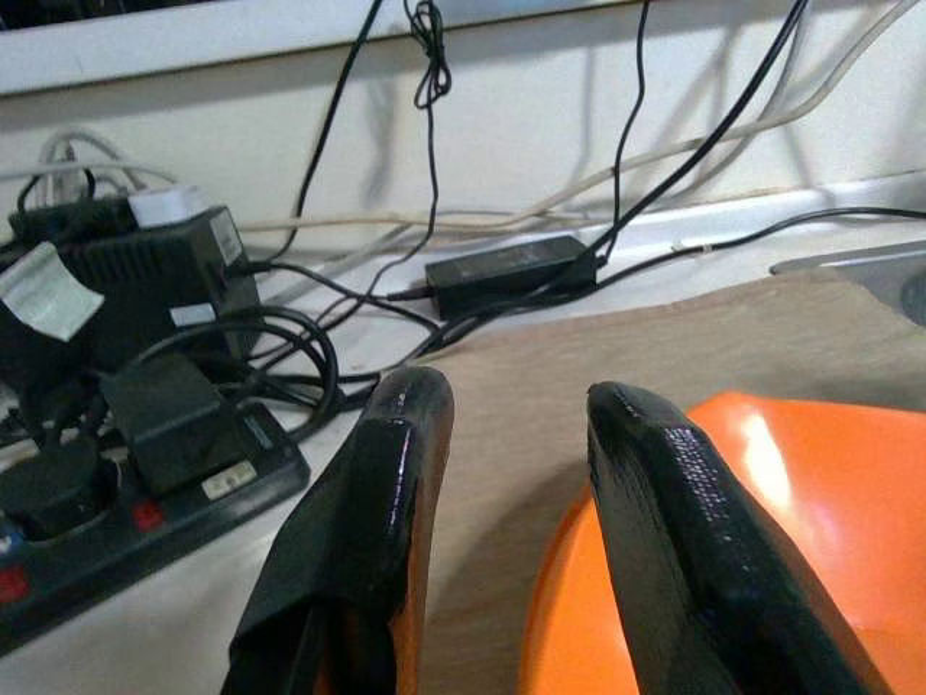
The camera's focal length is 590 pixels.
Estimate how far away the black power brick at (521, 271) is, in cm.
46.7
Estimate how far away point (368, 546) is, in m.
0.061
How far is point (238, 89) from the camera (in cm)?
44.4
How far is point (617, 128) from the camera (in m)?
0.478
